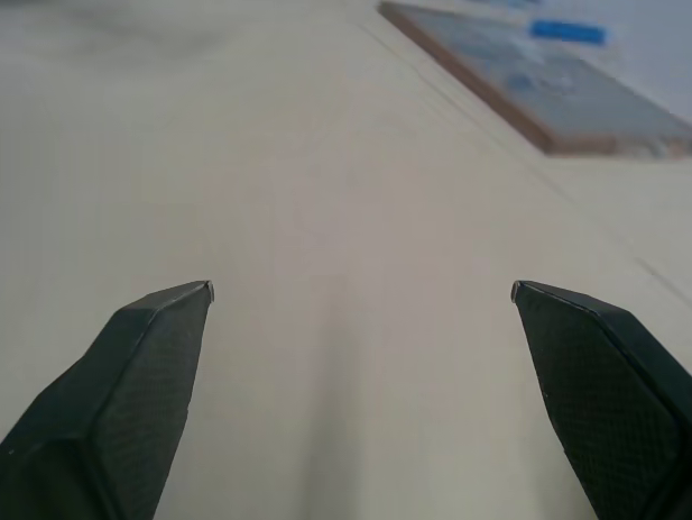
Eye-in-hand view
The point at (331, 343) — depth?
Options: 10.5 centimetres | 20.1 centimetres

20.1 centimetres

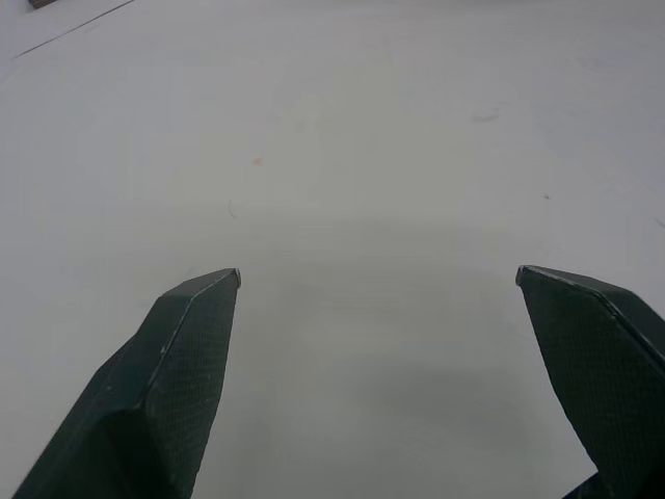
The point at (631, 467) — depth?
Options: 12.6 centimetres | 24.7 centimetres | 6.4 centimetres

6.4 centimetres

